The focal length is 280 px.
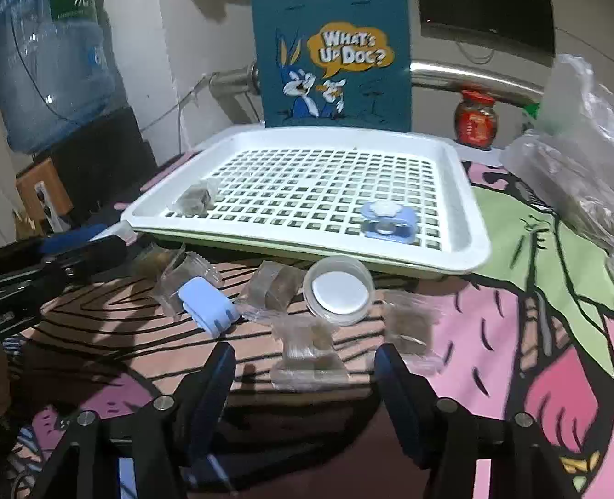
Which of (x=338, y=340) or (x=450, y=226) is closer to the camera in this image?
(x=338, y=340)

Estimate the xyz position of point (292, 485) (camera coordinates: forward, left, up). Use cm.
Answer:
(9.3, 0.6, -10.4)

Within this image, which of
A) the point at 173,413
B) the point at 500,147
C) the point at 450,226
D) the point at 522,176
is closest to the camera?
the point at 173,413

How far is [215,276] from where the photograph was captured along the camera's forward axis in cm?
19.2

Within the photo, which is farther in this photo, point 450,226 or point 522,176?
point 522,176

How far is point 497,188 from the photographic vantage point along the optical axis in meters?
0.284

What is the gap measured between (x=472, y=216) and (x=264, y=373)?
176 mm

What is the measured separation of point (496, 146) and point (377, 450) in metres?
0.543

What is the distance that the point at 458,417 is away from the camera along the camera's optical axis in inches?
2.45

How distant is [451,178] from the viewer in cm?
24.5

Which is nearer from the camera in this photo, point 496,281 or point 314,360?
point 314,360

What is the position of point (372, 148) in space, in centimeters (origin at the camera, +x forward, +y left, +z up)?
(35.1, -8.6, 13.4)

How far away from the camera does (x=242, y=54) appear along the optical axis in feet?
2.035

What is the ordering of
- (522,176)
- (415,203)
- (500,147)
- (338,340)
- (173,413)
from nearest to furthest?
1. (173,413)
2. (338,340)
3. (415,203)
4. (522,176)
5. (500,147)

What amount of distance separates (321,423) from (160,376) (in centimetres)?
9.9

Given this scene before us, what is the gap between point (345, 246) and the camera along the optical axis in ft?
0.535

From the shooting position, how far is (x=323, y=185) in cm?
28.7

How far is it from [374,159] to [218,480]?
0.344 metres

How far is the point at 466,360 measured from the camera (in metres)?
0.132

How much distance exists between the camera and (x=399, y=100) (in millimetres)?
388

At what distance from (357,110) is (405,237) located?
32.3 centimetres

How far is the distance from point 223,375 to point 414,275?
0.446ft

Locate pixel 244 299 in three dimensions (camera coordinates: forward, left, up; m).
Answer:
(0.180, 0.041, -0.032)
